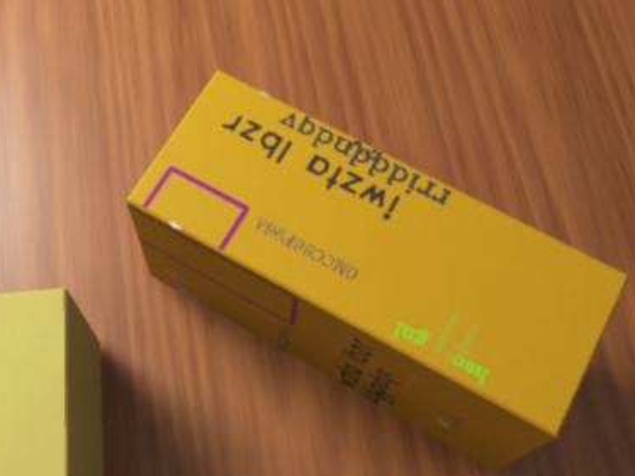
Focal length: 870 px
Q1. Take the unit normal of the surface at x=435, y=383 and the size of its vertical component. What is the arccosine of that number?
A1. 90 degrees

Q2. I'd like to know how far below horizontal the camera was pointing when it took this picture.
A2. 67 degrees

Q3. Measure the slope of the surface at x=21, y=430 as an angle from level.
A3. 0 degrees

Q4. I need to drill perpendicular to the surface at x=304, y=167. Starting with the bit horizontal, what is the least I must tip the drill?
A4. 90 degrees

